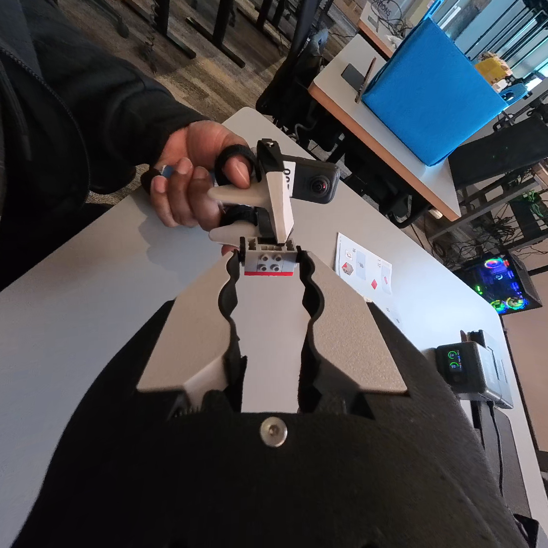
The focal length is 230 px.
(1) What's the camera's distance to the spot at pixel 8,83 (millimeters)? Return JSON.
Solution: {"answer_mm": 153}
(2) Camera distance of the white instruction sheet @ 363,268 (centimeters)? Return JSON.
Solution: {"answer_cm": 39.1}
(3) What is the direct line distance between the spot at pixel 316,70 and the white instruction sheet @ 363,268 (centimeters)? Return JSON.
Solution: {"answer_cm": 113.2}
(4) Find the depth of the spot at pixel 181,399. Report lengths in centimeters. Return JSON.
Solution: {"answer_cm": 6.1}
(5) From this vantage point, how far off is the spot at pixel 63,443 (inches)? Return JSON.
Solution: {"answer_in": 2.0}
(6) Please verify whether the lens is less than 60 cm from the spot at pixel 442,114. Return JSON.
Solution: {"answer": false}
